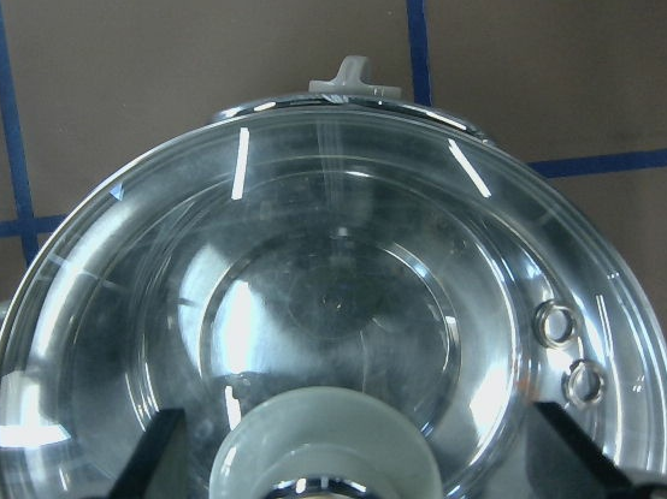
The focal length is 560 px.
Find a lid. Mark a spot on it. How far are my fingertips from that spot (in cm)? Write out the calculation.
Where the fingertips would meet: pixel (353, 415), depth ≈ 16.0 cm
Lid: pixel (312, 241), depth ≈ 26.6 cm
Forward = object depth − fingertip depth = 26.6 − 16.0 = 10.6 cm
Right of the fingertips ≈ -1.2 cm
Down from the fingertips ≈ -4.4 cm
Total distance = √(forward² + right² + down²) = √(10.6² + (-1.2)² + (-4.4)²) = 11.5 cm
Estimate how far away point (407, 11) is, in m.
0.307
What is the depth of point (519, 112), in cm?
31.0
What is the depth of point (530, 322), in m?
0.238
